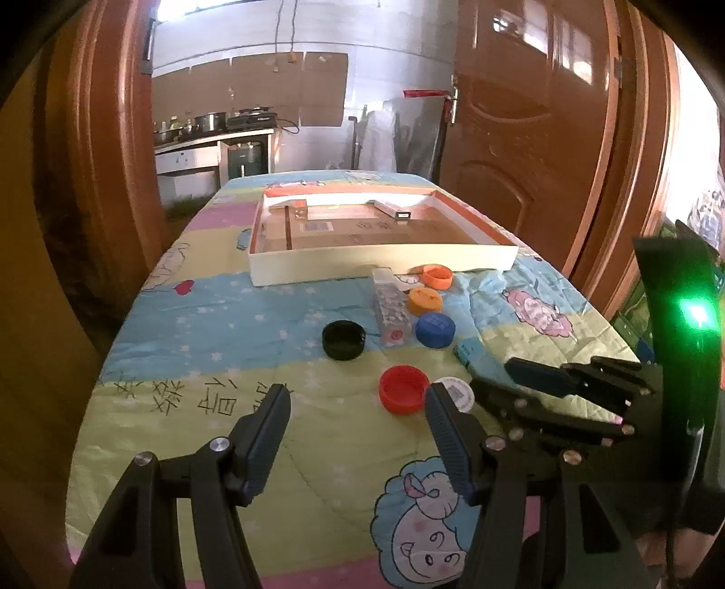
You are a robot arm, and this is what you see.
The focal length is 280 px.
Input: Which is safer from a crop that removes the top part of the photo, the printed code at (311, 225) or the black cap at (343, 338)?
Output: the black cap
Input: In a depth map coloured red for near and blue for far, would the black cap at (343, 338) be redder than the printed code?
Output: yes
